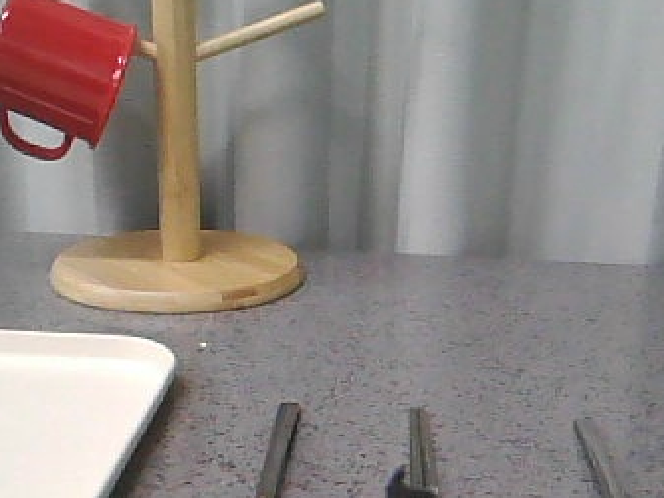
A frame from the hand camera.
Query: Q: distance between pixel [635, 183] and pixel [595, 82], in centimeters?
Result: 7.3 centimeters
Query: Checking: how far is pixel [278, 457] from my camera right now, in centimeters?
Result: 37.0 centimeters
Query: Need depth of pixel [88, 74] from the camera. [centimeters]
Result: 53.8 centimeters
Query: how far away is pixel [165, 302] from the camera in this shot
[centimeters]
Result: 53.7 centimeters
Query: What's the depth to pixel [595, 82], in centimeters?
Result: 64.1 centimeters
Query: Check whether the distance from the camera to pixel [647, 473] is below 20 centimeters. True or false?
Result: False
